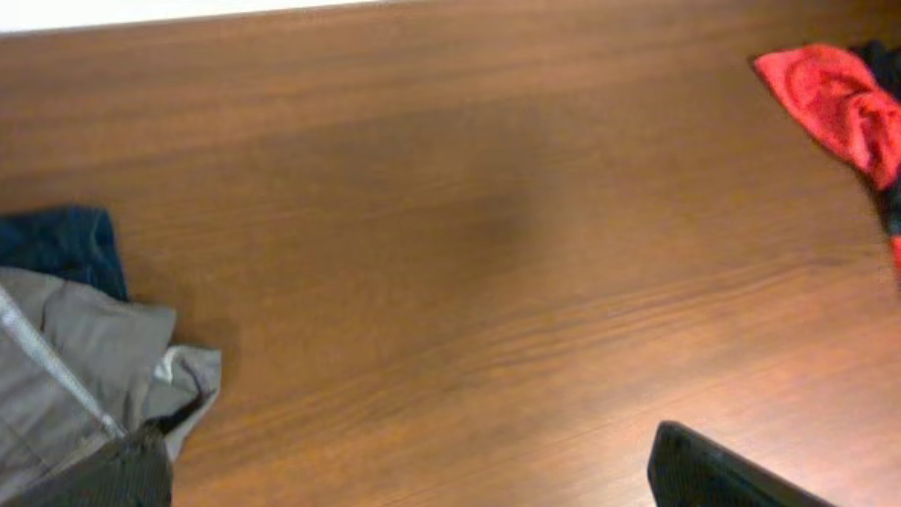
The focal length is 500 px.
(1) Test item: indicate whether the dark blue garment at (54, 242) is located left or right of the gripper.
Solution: My answer: left.
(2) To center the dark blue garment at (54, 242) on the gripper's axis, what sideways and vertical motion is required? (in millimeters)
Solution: To line the gripper up with the dark blue garment at (54, 242) in its own frame, it should move 274 mm left and 70 mm down.
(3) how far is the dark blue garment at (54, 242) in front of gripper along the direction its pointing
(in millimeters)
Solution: The dark blue garment at (54, 242) is 277 mm ahead.
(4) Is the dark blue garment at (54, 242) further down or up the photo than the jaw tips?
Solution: The dark blue garment at (54, 242) is further up in the photo.
